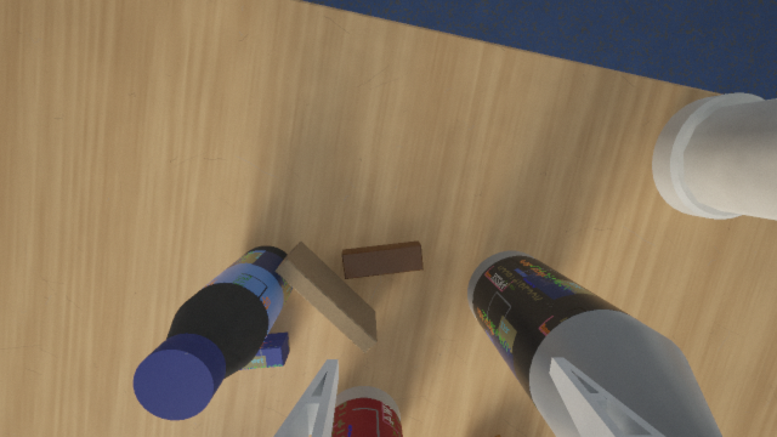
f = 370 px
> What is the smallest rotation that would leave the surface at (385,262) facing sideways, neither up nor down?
90 deg.
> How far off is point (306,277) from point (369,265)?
2.1 inches.
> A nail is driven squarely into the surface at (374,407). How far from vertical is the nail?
90 deg.
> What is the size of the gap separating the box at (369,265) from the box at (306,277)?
0.2 inches.
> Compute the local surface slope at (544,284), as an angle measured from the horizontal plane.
90 deg.
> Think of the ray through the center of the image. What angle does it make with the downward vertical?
10 deg.
